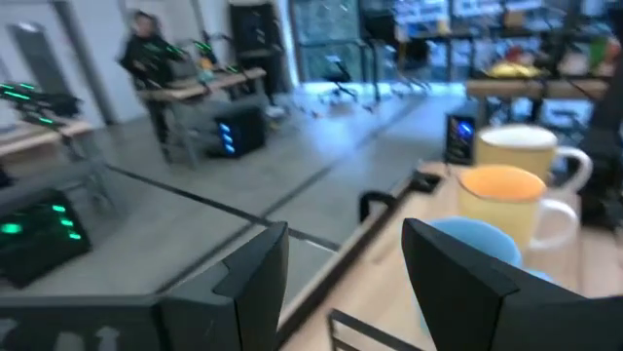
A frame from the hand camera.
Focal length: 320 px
How far in front of the end effector tip, along its axis, is the yellow cup located at column 502, row 190 (mm)? Digits only. -> 252
How much do the fingers need to go left or right to get in line with the yellow cup located at column 502, row 190 (mm)? -> 214 right
